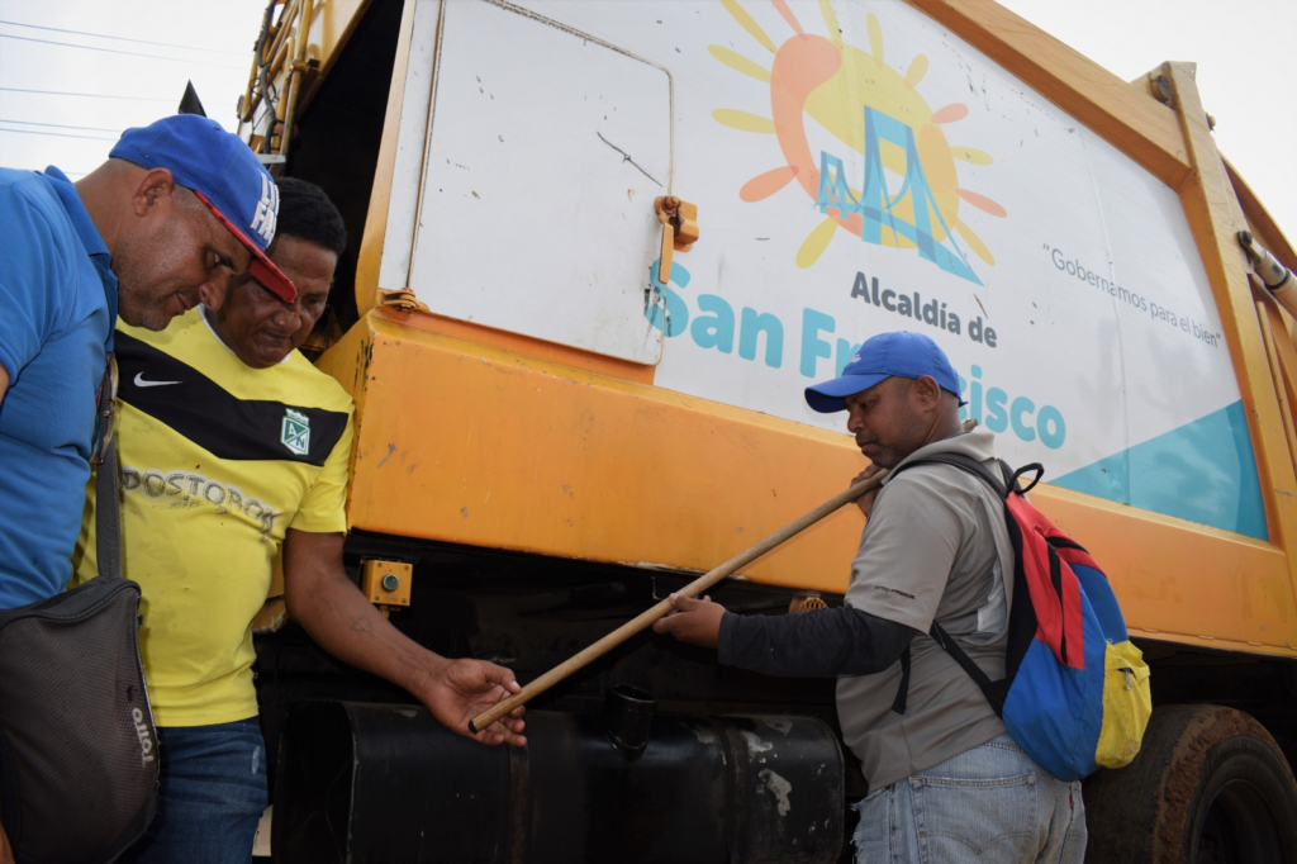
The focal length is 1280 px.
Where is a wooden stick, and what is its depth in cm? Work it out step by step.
Location: (666, 607)
Endpoints: (469, 727), (884, 471)
Size in the image = √((884 − 469)² + (727 − 471)²) = 488 px
Real size ≈ 86.6 cm
Distance = focal length × real size / size in the image = 1280 × 86.6 / 488 = 227.1 cm
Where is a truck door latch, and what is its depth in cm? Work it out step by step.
Location: (674, 229)
Endpoints: (665, 283), (679, 199)
Size in the image = √((679 − 665)² + (283 − 199)²) = 85 px
Real size ≈ 16.3 cm
Distance = focal length × real size / size in the image = 1280 × 16.3 / 85 = 245.5 cm
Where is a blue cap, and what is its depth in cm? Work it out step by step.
Location: (215, 181)
Endpoints: (157, 120), (295, 298)
Size in the image = √((295 − 157)² + (298 − 120)²) = 225 px
Real size ≈ 31.1 cm
Distance = focal length × real size / size in the image = 1280 × 31.1 / 225 = 176.9 cm
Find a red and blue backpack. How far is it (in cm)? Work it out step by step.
Location: (1056, 645)
Endpoints: (1002, 464), (1094, 769)
Size in the image = √((1094 − 1002)² + (769 − 464)²) = 319 px
Real size ≈ 54.0 cm
Distance = focal length × real size / size in the image = 1280 × 54.0 / 319 = 216.7 cm
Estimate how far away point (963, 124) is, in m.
3.294
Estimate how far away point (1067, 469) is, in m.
3.200
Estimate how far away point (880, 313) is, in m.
2.852
